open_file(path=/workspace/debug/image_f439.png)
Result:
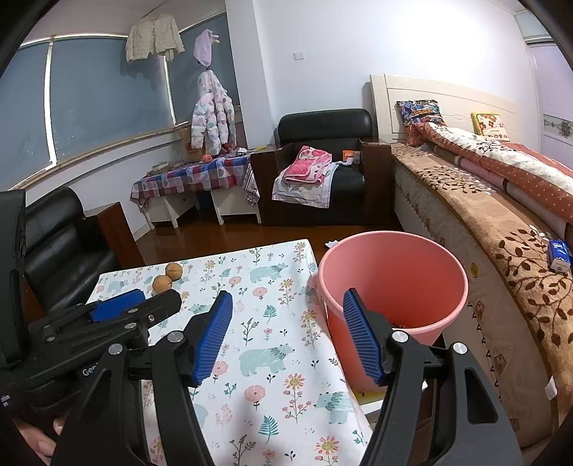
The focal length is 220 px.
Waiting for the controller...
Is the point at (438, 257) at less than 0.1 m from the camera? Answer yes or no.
No.

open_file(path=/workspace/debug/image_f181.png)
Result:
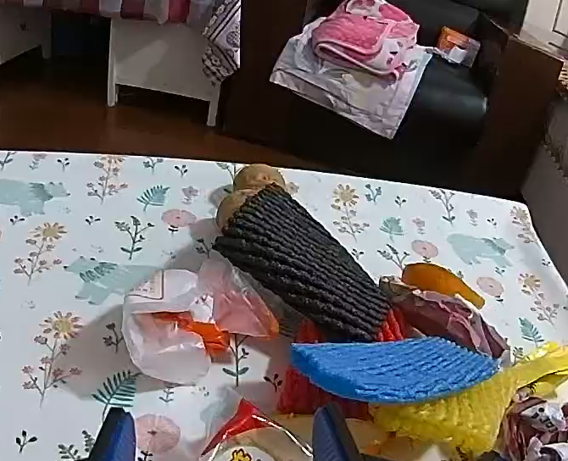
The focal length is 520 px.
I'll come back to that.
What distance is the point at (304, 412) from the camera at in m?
0.230 m.

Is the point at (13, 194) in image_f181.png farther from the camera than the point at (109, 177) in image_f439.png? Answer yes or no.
No.

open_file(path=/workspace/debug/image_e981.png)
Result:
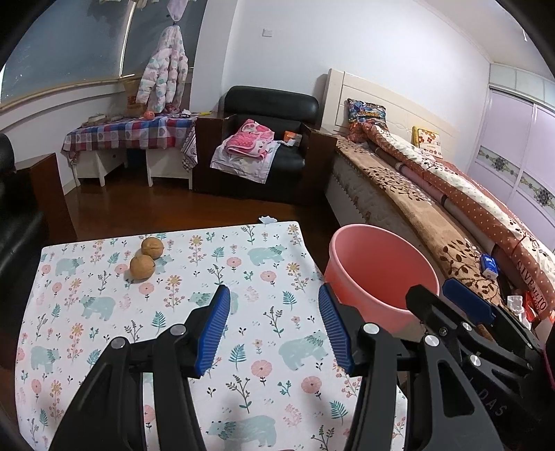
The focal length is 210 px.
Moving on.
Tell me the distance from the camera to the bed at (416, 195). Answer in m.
0.727 m.

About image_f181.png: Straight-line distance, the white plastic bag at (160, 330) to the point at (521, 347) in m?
0.236 m.

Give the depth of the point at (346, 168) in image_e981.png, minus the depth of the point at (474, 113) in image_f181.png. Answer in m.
-0.216 m.

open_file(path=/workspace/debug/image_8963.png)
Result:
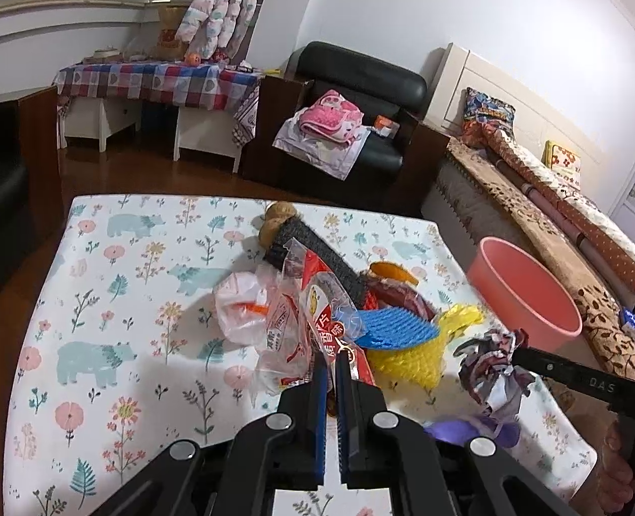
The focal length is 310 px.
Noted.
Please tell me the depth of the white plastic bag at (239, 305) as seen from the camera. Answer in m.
0.210 m.

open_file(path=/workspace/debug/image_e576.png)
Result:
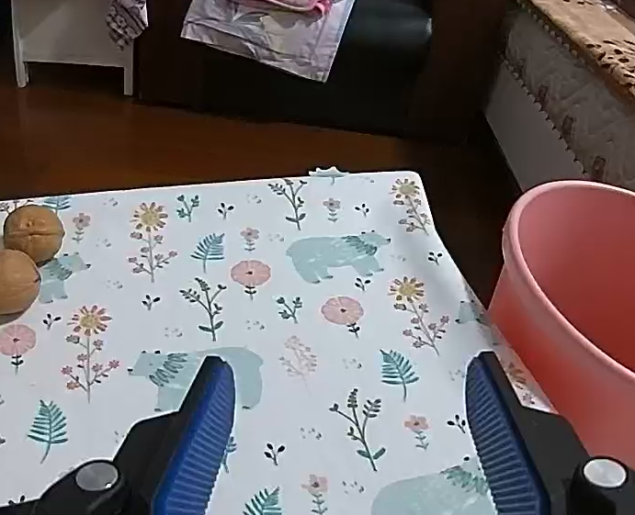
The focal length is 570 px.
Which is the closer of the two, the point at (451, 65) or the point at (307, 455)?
The point at (307, 455).

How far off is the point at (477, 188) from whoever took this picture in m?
1.328 m.

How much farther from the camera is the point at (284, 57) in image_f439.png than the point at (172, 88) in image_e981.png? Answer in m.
0.295 m.

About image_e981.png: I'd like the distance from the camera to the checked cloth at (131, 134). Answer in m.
1.111 m.

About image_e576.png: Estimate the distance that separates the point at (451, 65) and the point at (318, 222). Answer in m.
1.100 m.

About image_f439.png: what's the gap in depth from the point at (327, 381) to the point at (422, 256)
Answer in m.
0.144 m.

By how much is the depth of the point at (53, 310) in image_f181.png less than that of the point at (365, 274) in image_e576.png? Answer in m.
0.081 m.

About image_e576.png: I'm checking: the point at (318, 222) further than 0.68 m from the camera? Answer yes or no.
No.

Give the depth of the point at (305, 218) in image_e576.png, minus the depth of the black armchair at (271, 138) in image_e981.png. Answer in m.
-1.013 m.

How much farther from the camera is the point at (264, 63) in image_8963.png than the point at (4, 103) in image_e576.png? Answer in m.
0.279 m.

